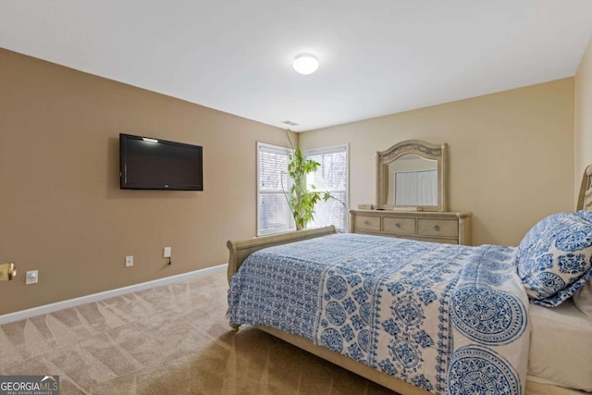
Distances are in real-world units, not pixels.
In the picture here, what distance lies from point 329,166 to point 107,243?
354cm

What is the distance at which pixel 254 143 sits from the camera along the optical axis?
15.3 ft

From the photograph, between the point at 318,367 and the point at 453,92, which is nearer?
the point at 318,367

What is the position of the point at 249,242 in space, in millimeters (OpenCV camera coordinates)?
(-401, 389, 2336)

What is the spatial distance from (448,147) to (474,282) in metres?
2.83

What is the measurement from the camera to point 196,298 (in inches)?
120

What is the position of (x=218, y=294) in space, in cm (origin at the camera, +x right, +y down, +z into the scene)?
(-90, 113, 316)

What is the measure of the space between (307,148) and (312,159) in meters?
0.25

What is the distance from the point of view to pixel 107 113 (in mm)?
3062

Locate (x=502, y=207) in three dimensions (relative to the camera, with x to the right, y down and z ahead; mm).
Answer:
(2531, 125, 3330)

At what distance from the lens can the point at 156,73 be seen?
9.54 ft

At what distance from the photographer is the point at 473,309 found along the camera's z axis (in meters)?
1.22

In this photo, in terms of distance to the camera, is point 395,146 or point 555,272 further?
point 395,146

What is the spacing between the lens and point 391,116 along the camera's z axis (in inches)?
166

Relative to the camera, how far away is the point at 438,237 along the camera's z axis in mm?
3400

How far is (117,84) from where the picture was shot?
313cm

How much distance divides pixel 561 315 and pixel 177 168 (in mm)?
3710

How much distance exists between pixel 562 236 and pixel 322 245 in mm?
1601

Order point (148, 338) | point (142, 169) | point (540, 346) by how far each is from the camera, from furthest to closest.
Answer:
point (142, 169), point (148, 338), point (540, 346)

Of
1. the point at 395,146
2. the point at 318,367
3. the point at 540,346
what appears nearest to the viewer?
the point at 540,346

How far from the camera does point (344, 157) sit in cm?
481

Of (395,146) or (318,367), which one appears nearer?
(318,367)

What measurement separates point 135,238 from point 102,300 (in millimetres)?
726
